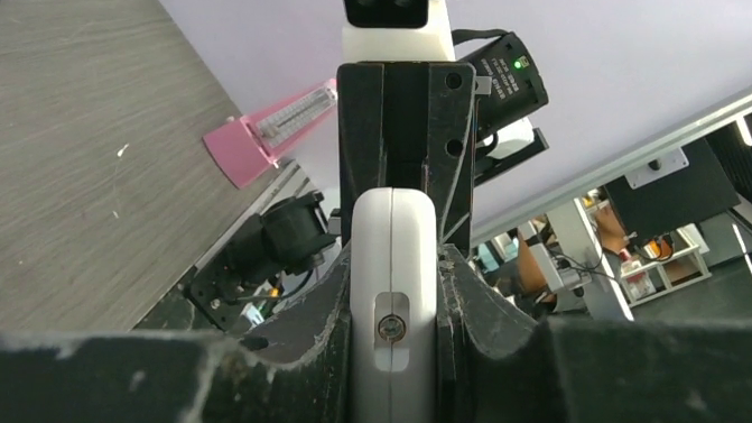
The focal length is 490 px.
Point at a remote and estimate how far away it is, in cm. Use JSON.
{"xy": [391, 253], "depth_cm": 9.7}
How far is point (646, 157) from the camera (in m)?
0.815
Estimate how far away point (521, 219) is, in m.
0.882
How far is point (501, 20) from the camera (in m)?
0.770
